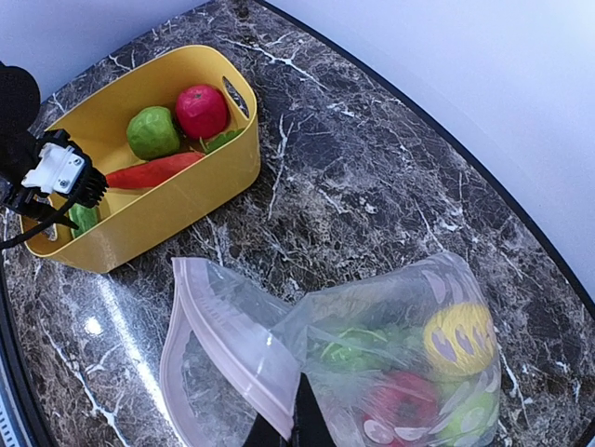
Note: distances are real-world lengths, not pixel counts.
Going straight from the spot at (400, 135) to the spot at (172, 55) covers 0.34 metres.
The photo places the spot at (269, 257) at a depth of 0.37 metres.
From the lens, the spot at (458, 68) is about 0.36 metres away.
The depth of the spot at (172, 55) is 0.38 metres.
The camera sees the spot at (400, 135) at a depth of 0.43 metres.
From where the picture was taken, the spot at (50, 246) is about 0.29 metres away.
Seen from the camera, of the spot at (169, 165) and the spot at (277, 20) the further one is the spot at (277, 20).
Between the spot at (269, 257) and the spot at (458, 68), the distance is 0.36 metres.
